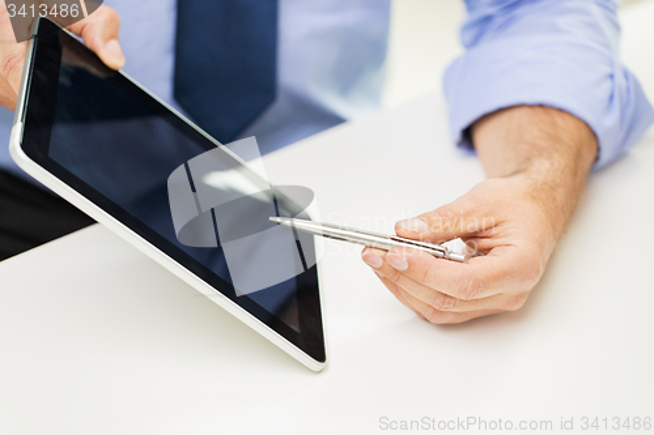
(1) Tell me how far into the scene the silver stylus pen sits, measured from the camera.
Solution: 45.7 centimeters.
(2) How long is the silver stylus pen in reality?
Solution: 13.0 centimeters.
